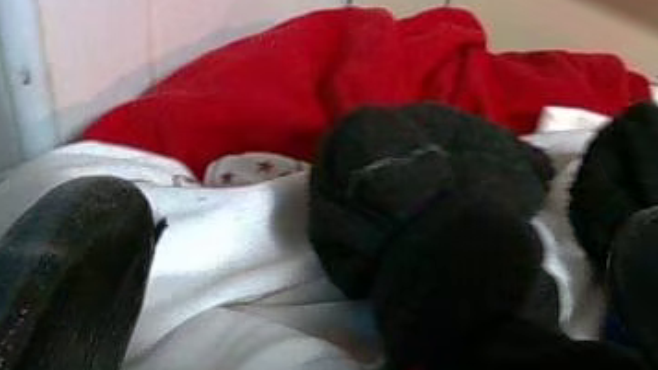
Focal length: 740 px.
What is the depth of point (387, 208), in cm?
15.2
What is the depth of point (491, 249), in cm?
14.3
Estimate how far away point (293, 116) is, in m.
0.25
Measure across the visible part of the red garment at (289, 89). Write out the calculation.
Physical size ≈ 19.3 cm
Opposite edges: (110, 113), (567, 52)
Apparent size = √((567 - 110)² + (113 - 52)²) = 461 px
